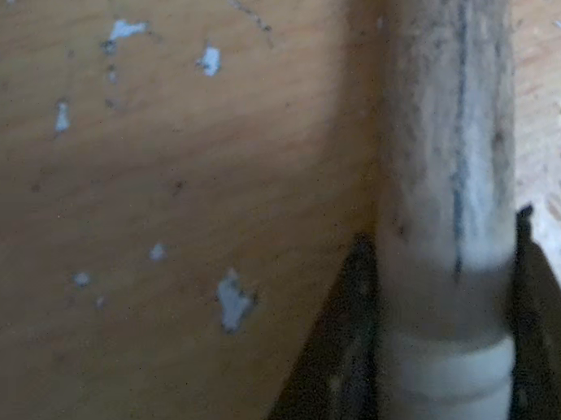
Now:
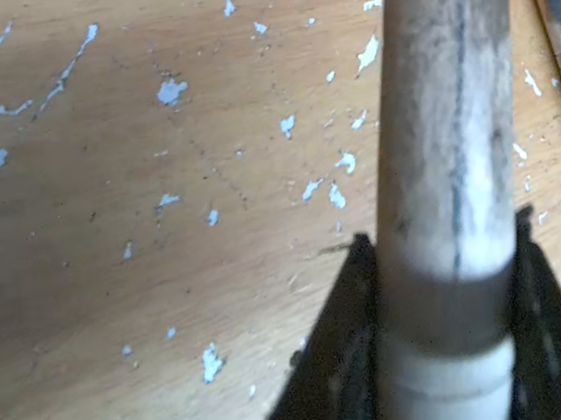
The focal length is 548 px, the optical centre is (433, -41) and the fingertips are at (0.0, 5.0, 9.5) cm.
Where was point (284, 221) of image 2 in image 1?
[343, 68]
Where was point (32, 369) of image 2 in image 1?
out of view
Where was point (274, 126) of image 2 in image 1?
out of view
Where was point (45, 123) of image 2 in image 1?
out of view
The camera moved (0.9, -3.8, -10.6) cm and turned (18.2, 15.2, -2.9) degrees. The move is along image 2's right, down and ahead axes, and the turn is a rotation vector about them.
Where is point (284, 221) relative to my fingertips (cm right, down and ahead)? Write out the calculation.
Same point in image 1: (343, 68)
Lens distortion: small
With the camera's turn undone = (343, 68) rotated by (-18.2, -15.2, 2.9) degrees = (146, 280)
Disparity in x = 146 − 284 = -138 px
Pixels from centre = 146 − 433 = -287 px
Depth = (focal length × move right − pixels from centre × move ahead) / disparity = (548 × 0.9 − (-287) × (-10.6)) / (-138) = (493.2 − 3042.2) / (-138) = -2549 / (-138) = 18.5 cm
Right of the camera ≈ -5.1 cm
Down from the camera ≈ 8.3 cm
Offset = (right, down, depth) − fingertips = (-5.1, 8.3, 18.5) − (0.0, 5.0, 9.5) = (-5.1, 3.3, 9.0) cm
Between the fingers? no
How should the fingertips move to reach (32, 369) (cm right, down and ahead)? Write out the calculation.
Same point in image 1: out of view, so can't triangulate
Estimated depth ≈ 14.8 cm
Right of the camera ≈ -10.9 cm
Down from the camera ≈ 10.4 cm
Offset = (right, down, depth) − fingertips = (-10.9, 10.4, 14.8) − (0.0, 5.0, 9.5) = (-10.9, 5.4, 5.3) cm
Between the fingers? no
